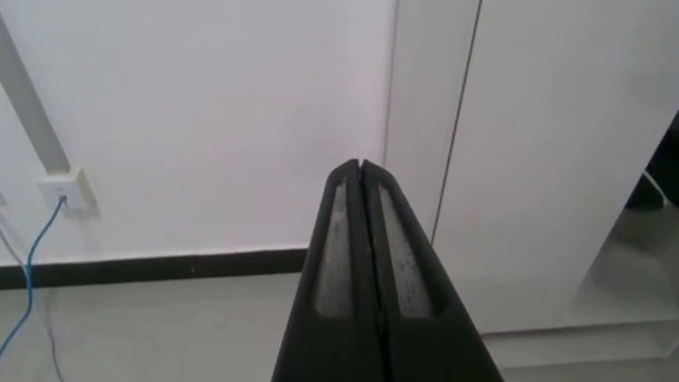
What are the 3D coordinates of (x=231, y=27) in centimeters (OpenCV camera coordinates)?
(-17.1, -25.8, 71.9)

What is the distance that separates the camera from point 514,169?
1.913 feet

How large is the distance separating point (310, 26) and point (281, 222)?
0.41m

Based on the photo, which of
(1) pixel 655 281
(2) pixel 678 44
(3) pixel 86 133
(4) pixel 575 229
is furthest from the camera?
(1) pixel 655 281

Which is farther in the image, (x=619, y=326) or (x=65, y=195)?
(x=619, y=326)

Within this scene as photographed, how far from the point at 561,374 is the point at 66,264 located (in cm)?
106.1

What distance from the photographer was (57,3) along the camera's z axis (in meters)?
0.66

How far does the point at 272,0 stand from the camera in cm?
70.5

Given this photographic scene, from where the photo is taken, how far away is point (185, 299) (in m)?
0.99

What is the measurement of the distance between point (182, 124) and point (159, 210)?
20.8 centimetres

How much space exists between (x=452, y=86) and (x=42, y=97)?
2.177 ft

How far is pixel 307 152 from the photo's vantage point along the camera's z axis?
0.87 meters

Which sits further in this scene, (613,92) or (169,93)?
(169,93)

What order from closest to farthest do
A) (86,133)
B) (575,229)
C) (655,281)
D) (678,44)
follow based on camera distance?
1. (678,44)
2. (575,229)
3. (86,133)
4. (655,281)

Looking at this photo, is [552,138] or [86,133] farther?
[86,133]

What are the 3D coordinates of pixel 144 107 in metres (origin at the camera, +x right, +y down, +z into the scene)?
(-0.337, -0.143, 0.777)

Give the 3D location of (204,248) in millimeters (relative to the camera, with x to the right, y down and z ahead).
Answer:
(-295, 126, 990)

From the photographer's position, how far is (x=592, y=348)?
97.6cm

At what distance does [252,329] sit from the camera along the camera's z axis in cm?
95.6

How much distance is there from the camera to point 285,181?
2.973ft

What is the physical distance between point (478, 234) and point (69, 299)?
34.25 inches

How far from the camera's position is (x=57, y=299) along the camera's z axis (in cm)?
97.5

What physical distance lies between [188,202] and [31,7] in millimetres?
414
